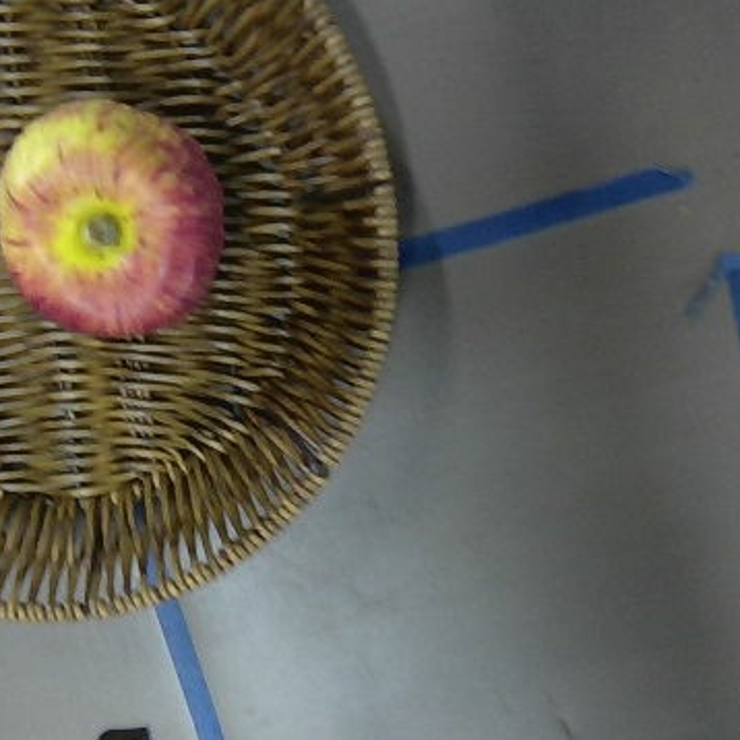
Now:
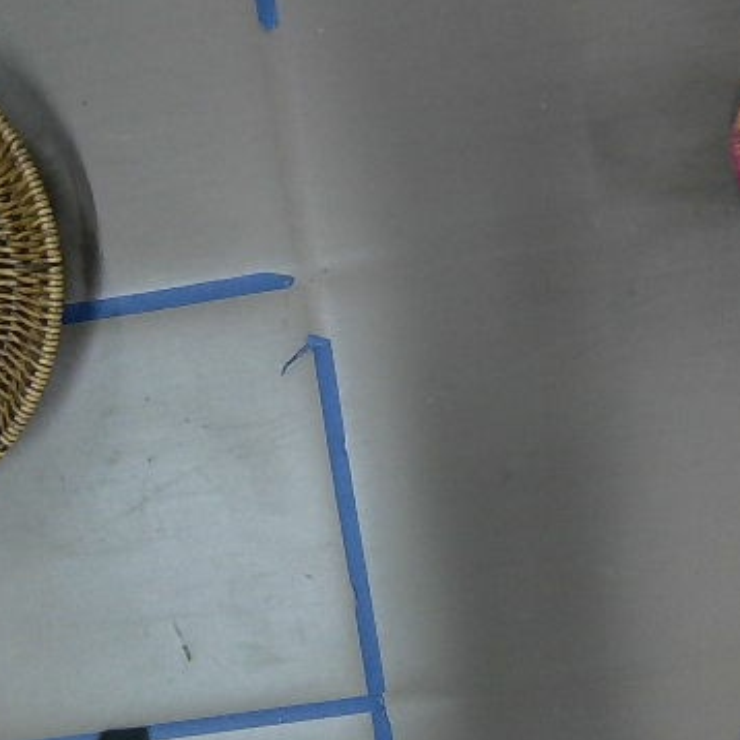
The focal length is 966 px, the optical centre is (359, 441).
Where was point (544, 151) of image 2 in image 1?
out of view
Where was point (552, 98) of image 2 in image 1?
out of view
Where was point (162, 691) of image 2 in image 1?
out of view
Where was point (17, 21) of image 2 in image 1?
out of view
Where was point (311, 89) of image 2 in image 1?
out of view
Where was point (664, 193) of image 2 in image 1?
out of view
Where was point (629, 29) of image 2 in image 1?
out of view
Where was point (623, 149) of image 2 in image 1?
out of view
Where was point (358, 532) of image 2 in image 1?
out of view
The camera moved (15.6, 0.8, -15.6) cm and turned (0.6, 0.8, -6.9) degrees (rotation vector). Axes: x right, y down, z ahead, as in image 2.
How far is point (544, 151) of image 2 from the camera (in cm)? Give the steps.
Same point in image 1: out of view, so can't triangulate
Estimated depth ≈ 47.4 cm
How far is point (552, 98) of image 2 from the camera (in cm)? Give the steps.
Same point in image 1: out of view, so can't triangulate
Estimated depth ≈ 46.9 cm
